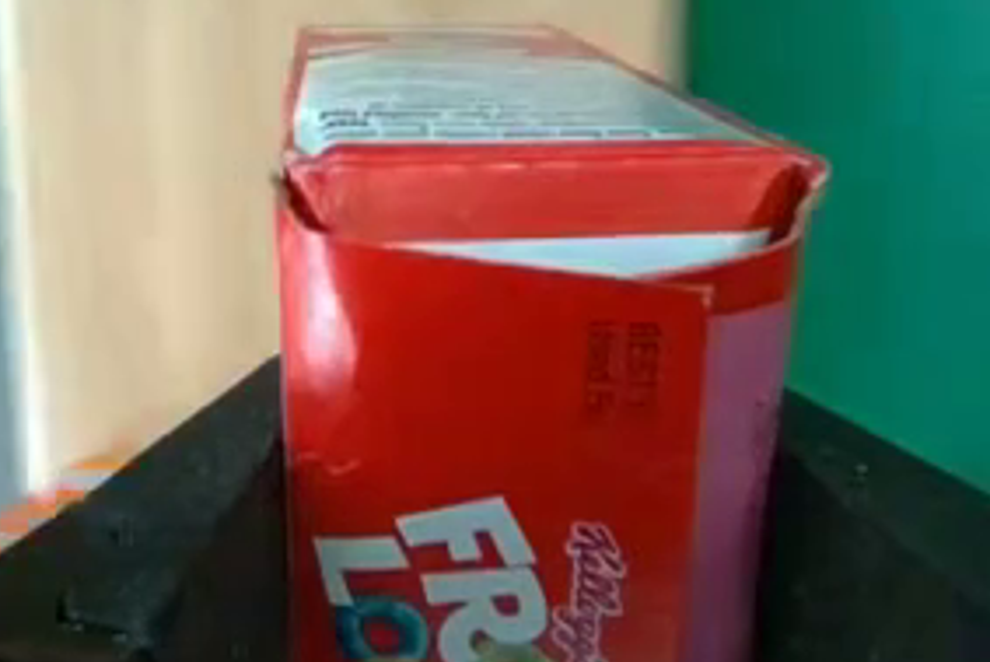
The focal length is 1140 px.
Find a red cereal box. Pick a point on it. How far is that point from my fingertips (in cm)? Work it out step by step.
Where the fingertips would meet: at (507, 405), depth ~ 11.0 cm
Red cereal box: at (536, 218), depth ~ 7.4 cm
Ahead = object depth - fingertip depth = 7.4 - 11.0 = -3.6 cm
Right of the fingertips ~ -0.1 cm
Down from the fingertips ~ -1.8 cm
Straight-line distance = sqrt(ahead**2 + right**2 + down**2) = sqrt((-3.6)**2 + (-0.1)**2 + (-1.8)**2) = 4.0 cm
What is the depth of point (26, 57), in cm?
34.8
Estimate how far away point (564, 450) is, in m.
0.077
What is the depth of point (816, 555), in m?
0.079
